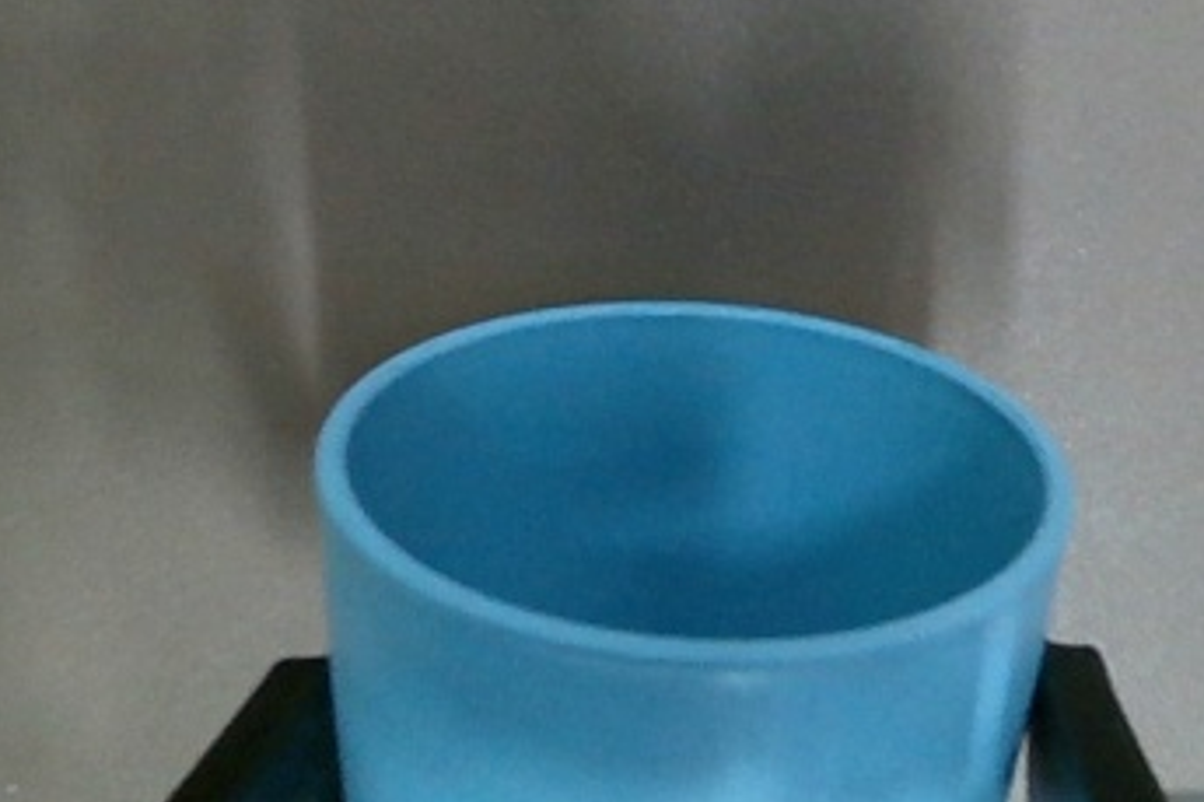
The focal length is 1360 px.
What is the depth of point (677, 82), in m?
0.170
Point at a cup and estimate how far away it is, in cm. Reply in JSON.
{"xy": [687, 572], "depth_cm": 18.3}
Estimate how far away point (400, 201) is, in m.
0.169
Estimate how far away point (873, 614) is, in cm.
17.5
